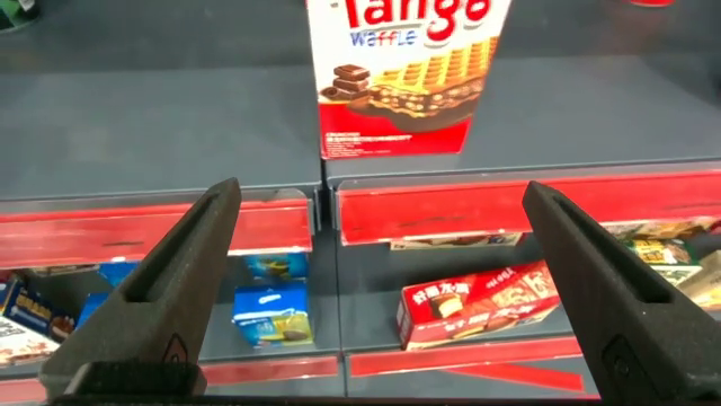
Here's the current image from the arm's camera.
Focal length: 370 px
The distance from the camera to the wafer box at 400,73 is 7.8 in.
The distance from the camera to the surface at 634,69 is 12.4 in.
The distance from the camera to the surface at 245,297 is 19.0 in.
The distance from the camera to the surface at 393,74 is 7.8 in.
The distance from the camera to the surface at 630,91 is 11.7 in.
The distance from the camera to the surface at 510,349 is 22.5 in.
